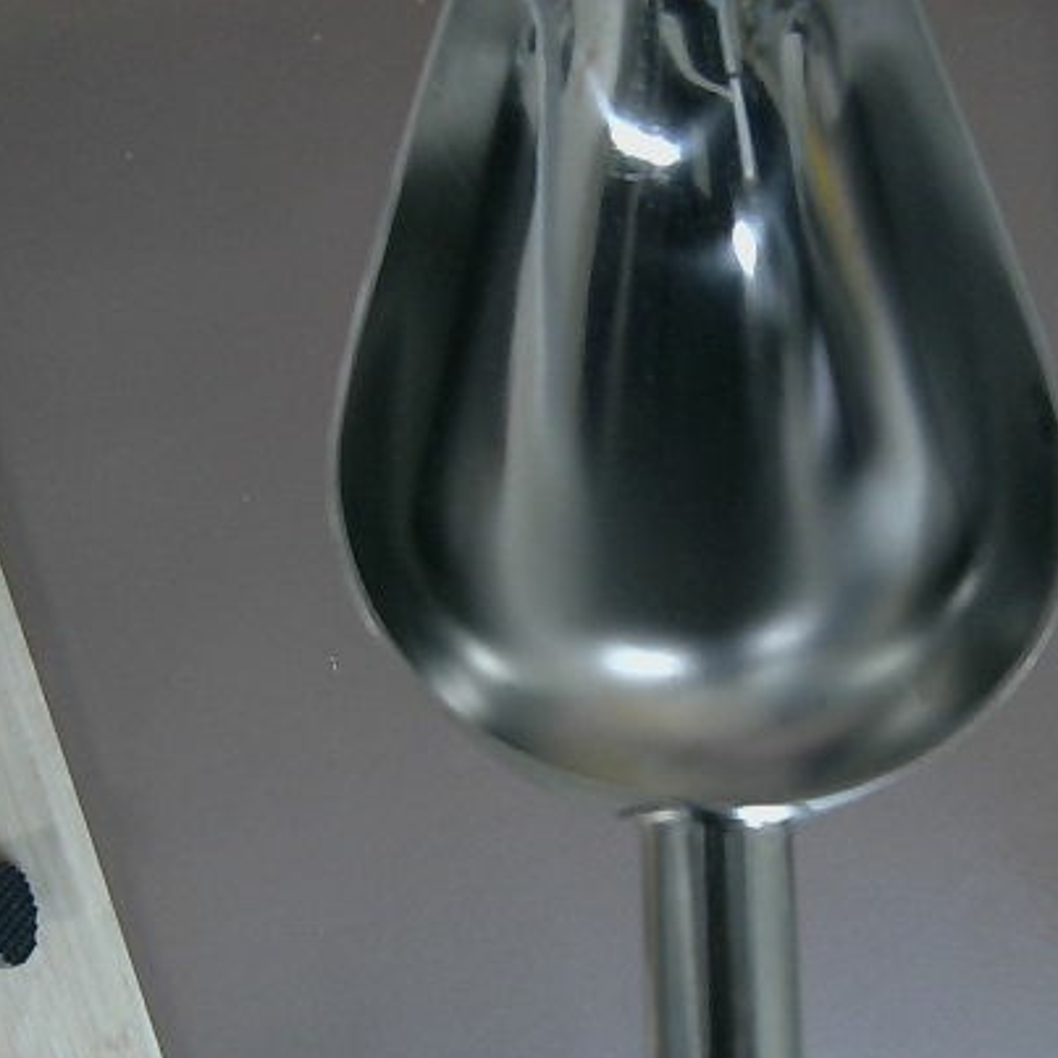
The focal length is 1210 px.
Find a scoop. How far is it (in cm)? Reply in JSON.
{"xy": [702, 463], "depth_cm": 11.8}
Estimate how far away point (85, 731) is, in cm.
39.6
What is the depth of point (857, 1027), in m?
0.45
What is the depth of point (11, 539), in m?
0.38
